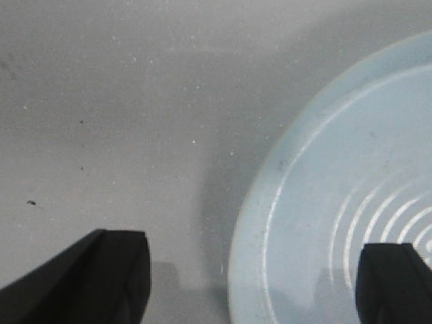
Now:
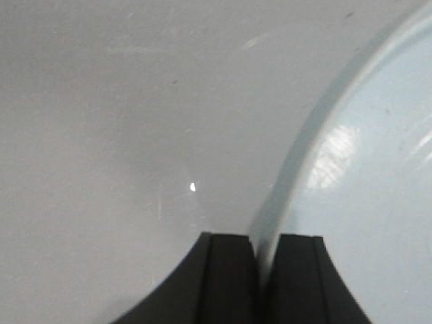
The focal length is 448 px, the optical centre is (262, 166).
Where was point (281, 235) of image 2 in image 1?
on the gripper
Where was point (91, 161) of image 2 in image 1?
[235, 25]
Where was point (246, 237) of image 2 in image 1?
on the gripper
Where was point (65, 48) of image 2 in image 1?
out of view
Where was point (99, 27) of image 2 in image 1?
out of view
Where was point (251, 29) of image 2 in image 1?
out of view
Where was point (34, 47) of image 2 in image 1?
out of view
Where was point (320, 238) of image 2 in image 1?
on the gripper
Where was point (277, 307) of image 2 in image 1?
on the gripper
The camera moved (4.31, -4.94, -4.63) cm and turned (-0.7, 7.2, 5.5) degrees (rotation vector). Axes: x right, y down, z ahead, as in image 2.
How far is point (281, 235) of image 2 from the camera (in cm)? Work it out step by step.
Same point in image 1: it moves with the camera, so can't triangulate
Estimated depth ≈ 11.4 cm
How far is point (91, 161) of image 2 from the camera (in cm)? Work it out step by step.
Same point in image 1: (235, 25)
Lens distortion: small
Without the rotation = (235, 25) rotated by (0.7, -7.2, -5.5) degrees = (164, 22)
Parallax in y = 22 − 161 = -139 px
Pixels from centre = 22 − 166 = -144 px
Depth = (focal length × move down − pixels from centre × move ahead) ÷ parallax = (448 × (-4.94) − (-144) × (-4.63)) ÷ (-139) = (-2213.12 − 666.72) ÷ (-139) = -2879.84 ÷ (-139) = 20.7 cm
